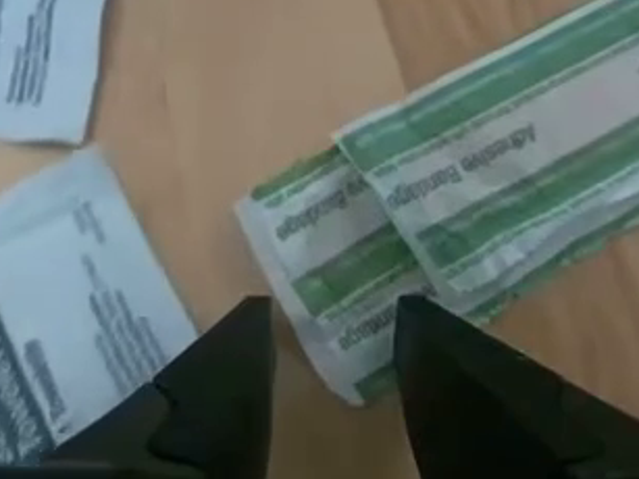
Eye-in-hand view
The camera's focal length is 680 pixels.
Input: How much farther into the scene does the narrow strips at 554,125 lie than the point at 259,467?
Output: around 0.023 m
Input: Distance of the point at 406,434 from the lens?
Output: around 0.097 m
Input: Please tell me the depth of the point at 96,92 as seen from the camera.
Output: around 0.105 m
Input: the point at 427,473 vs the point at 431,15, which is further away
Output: the point at 431,15
